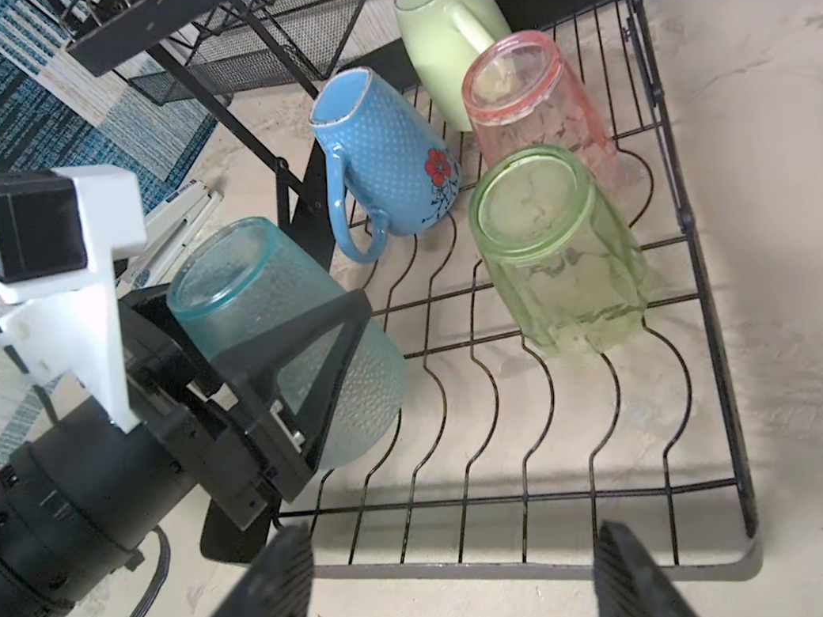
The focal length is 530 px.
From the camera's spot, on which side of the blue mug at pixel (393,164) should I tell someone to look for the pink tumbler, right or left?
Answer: right
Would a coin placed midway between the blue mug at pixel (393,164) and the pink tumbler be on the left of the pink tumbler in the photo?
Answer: yes
